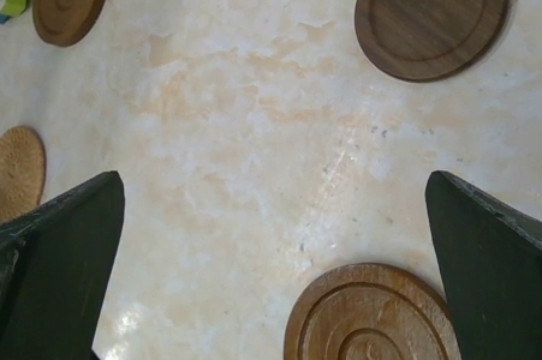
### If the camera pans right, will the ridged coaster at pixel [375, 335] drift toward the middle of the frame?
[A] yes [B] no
[A] yes

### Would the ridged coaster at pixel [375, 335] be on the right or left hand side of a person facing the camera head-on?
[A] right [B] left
[B] left

